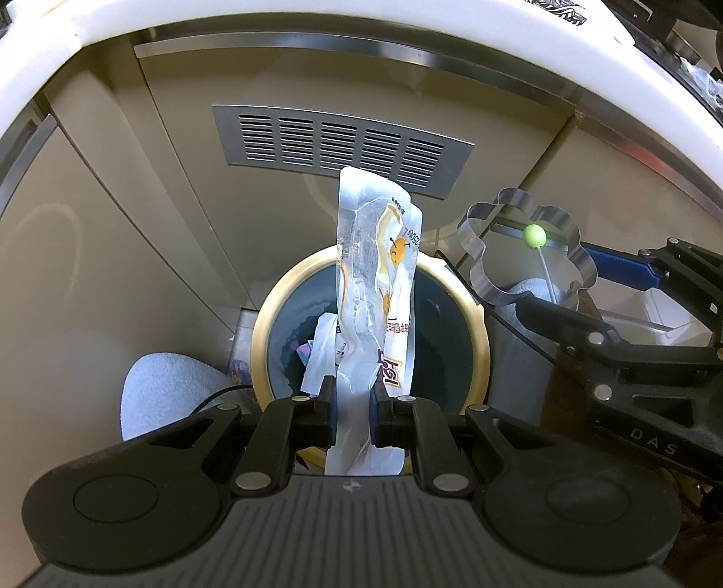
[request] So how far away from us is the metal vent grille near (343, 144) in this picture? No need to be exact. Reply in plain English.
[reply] 12 inches from the camera.
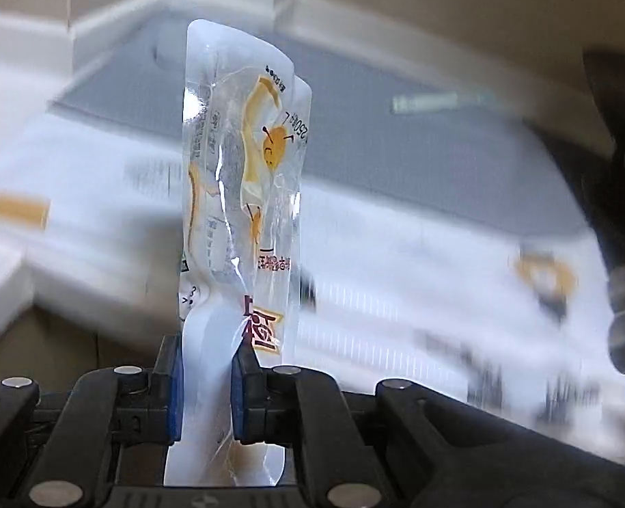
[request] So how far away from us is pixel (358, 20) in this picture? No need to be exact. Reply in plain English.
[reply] 28 inches from the camera.
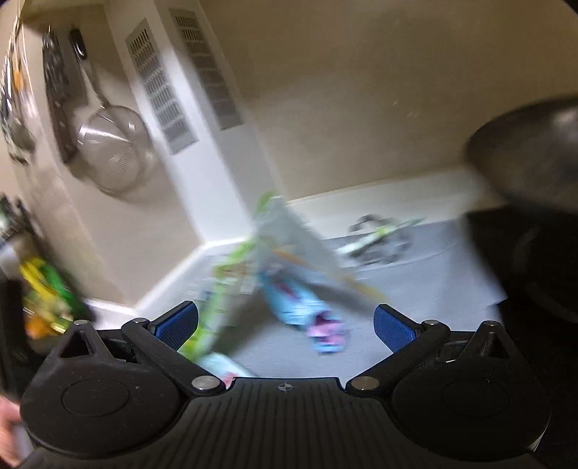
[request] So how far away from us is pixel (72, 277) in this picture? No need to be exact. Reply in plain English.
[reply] 21 inches from the camera.
